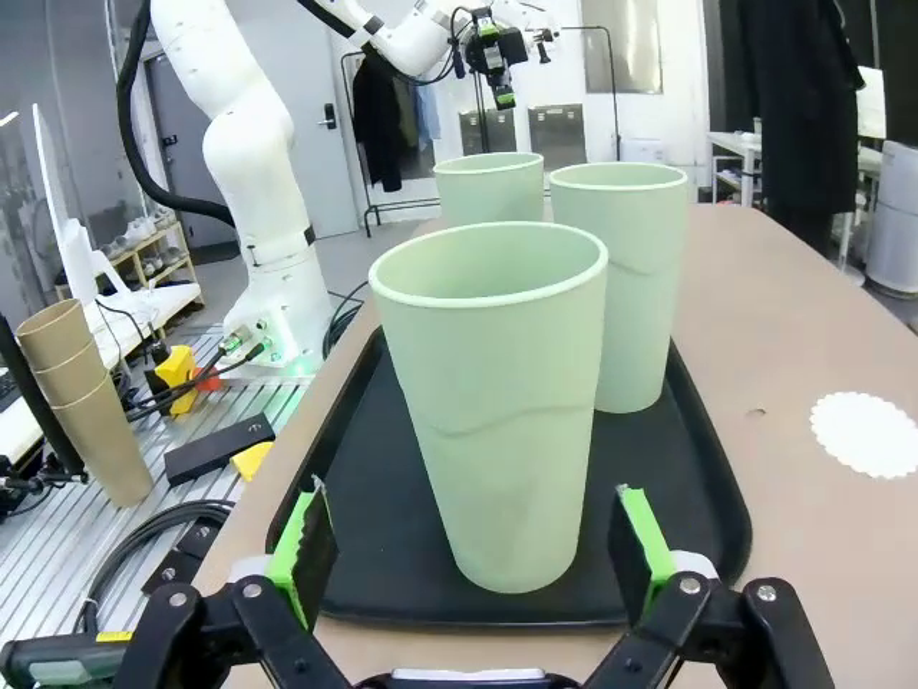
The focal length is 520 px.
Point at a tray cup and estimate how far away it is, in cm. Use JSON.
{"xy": [492, 305], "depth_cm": 14.9}
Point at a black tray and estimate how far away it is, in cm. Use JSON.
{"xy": [396, 574], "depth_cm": 25.2}
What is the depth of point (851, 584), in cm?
19.6
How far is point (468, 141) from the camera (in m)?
3.727
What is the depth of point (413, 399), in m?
0.186
